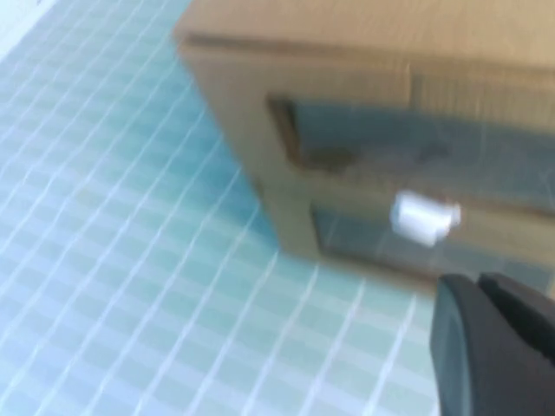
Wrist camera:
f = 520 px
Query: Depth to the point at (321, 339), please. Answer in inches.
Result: 18.1 inches
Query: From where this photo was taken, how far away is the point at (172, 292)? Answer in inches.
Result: 20.6 inches
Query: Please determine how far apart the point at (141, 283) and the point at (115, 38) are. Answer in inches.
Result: 17.4 inches
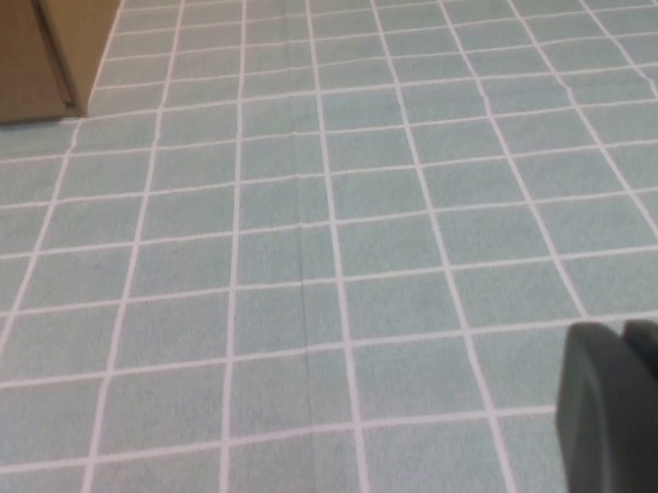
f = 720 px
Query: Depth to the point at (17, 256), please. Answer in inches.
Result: 12.1 inches
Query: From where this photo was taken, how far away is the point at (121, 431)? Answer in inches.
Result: 9.3 inches
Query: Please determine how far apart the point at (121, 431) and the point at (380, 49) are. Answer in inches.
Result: 11.1 inches
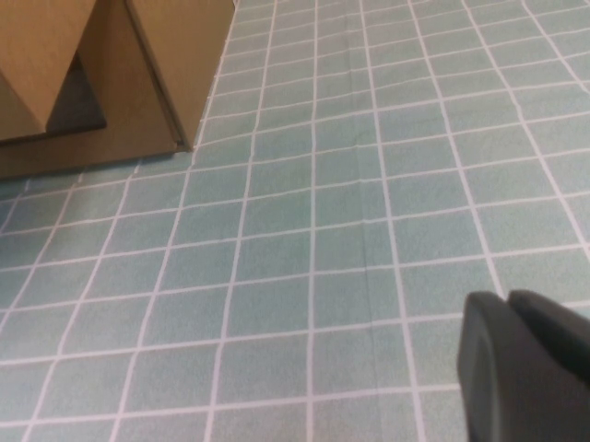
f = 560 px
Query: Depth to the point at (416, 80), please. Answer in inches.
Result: 16.4 inches
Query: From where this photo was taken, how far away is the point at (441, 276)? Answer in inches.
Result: 10.6 inches
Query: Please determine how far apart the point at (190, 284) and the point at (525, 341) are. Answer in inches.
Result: 9.1 inches
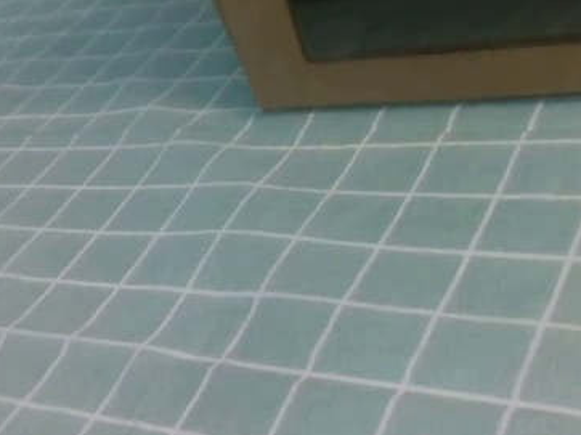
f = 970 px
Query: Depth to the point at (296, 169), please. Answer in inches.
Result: 20.2 inches
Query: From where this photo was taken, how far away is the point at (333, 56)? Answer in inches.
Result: 20.6 inches
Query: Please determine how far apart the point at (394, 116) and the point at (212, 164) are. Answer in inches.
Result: 4.2 inches
